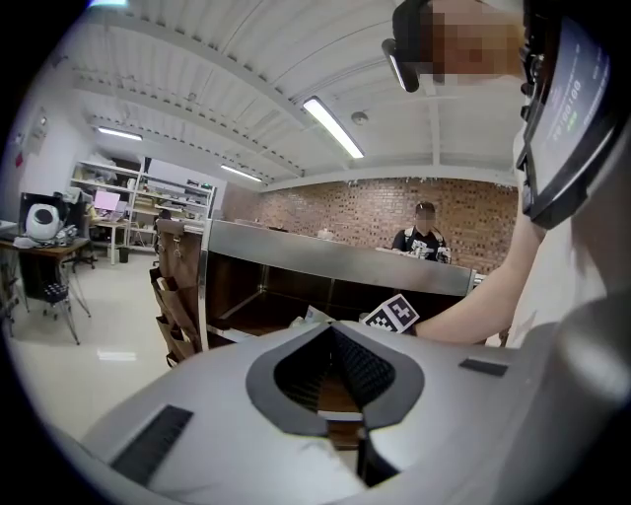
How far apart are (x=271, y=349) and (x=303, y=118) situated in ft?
8.07

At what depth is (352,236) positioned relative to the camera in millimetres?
2495

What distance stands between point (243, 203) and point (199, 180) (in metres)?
1.34

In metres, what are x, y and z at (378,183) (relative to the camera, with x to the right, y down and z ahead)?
(0.970, -1.141, 2.345)

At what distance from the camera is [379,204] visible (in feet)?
7.57

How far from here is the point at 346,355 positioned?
0.272 feet

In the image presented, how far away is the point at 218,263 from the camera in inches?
15.15

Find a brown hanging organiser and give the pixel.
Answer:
[177, 307]

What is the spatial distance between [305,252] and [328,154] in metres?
2.86

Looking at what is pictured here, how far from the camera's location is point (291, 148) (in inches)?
99.52

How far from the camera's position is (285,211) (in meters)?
3.49

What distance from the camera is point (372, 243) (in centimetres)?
229.9

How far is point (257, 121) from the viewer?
1.83 m

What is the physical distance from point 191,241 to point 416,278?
60.4cm

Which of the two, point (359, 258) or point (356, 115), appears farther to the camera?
point (356, 115)

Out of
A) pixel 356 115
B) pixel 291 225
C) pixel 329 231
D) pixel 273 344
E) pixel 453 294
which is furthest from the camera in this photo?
pixel 291 225

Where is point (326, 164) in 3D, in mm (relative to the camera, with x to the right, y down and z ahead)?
(110, -1812, 2873)

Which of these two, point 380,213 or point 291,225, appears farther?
point 291,225
